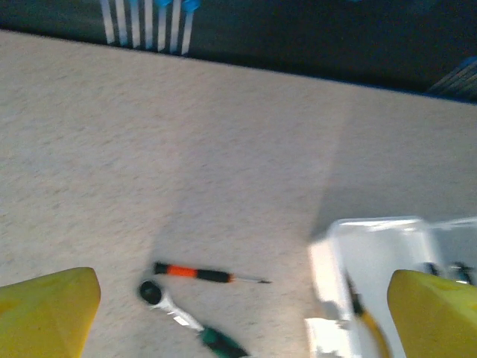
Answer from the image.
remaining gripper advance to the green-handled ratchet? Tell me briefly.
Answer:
Around 15.7 cm forward.
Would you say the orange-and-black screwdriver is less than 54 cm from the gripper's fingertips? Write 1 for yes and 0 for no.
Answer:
1
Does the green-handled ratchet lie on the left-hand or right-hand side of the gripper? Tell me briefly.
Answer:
That's left.
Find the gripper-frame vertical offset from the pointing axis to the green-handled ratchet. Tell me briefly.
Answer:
18.6 cm down.
